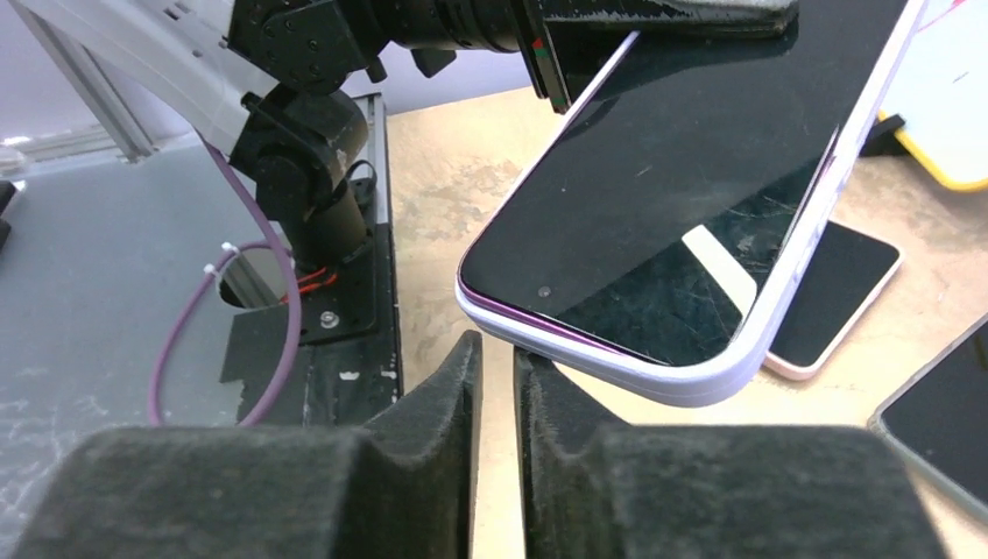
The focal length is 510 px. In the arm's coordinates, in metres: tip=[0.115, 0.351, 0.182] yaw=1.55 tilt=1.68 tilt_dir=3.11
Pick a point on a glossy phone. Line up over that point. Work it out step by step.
Glossy phone: at (931, 419)
Going straight down, the gripper lands at: (498, 339)
Gap right in the image ≈ 0.221 m
Gap up in the image ≈ 0.051 m, ignoring height (the point only appears below the landing spot because of the viewpoint)
Image right, in the arm's axes = (cos(yaw), sin(yaw)) = (cos(1.55), sin(1.55)) = (0.021, 1.000)
Image up, in the arm's axes = (-sin(yaw), cos(yaw)) = (-1.000, 0.021)
Move = gap right · image right + gap up · image up = 0.221 · (0.021, 1.000) + 0.051 · (-1.000, 0.021) = (-0.046, 0.222) m
Target = tip + move = (0.115, 0.351) + (-0.046, 0.222) = (0.069, 0.573) m
Length of the move = √((-0.046)² + 0.222²) = 0.227 m
Lined up already (within 0.02 m)? 0.227 ≥ 0.02, so no
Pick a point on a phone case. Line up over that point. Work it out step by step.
Phone case: at (698, 384)
Going straight down, the gripper lands at: (498, 339)
Gap right in the image ≈ 0.041 m
Gap up in the image ≈ -0.044 m
Image right, in the arm's axes = (cos(yaw), sin(yaw)) = (cos(1.55), sin(1.55)) = (0.021, 1.000)
Image up, in the arm's axes = (-sin(yaw), cos(yaw)) = (-1.000, 0.021)
Move = gap right · image right + gap up · image up = 0.041 · (0.021, 1.000) + (-0.044) · (-1.000, 0.021) = (0.045, 0.040) m
Target = tip + move = (0.115, 0.351) + (0.045, 0.040) = (0.160, 0.391) m
Length of the move = √(0.045² + 0.040²) = 0.060 m
Lined up already (within 0.02 m)? 0.060 ≥ 0.02, so no
